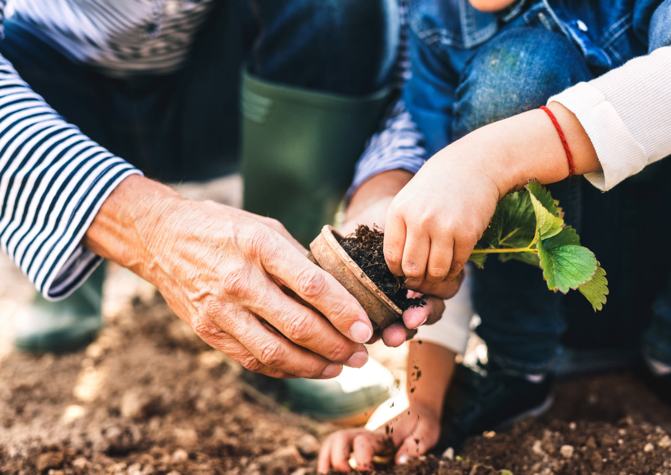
What does the black sneaker near x=490, y=402 measure across? I need it in meters. Answer: 0.057 metres.
Between the red string bracelet near x=563, y=141 and the green rubber boot near x=311, y=199, what's closest to the camera? Answer: The red string bracelet.
Measure the biodegradable pot near x=352, y=278 for me, longest side. I need it in meters. Answer: 0.074 metres.
Hey, which is nearer the camera, the biodegradable pot near x=352, y=278 or the black sneaker near x=490, y=402? Answer: The biodegradable pot.
